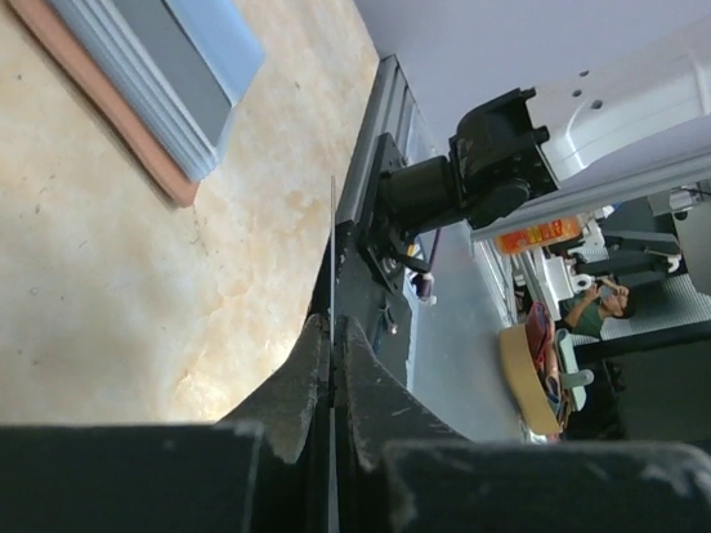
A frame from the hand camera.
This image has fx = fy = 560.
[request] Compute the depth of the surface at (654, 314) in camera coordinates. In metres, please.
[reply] It's roughly 4.817 metres from the lens.
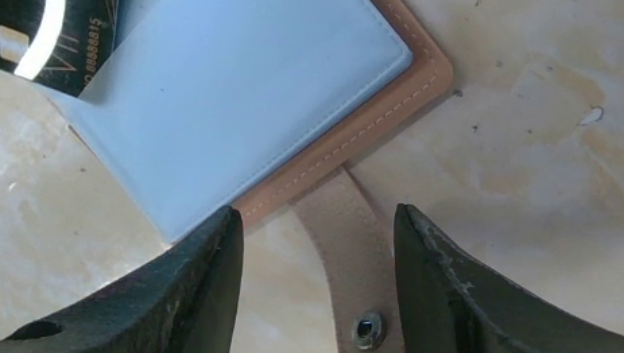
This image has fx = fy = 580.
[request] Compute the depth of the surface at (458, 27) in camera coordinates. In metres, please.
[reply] It's roughly 0.135 metres from the lens.
